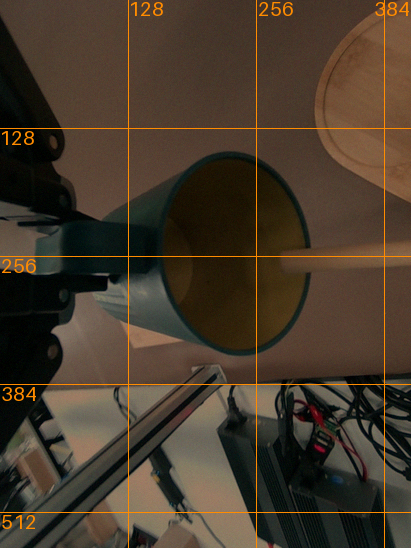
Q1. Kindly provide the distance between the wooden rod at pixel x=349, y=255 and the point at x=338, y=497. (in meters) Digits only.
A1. 0.491

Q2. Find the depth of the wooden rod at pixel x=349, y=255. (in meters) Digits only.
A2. 0.130

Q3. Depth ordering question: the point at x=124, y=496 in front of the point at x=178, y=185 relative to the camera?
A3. no

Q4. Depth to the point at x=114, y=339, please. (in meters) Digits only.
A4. 0.820

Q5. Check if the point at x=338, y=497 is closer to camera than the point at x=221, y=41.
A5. no

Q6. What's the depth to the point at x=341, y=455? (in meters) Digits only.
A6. 0.495

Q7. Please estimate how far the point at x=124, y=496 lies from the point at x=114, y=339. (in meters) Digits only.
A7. 0.825

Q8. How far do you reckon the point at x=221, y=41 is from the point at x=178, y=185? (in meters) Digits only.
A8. 0.359

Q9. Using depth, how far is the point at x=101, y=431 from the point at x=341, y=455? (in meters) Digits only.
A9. 0.903

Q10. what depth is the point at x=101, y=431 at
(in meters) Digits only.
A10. 1.150

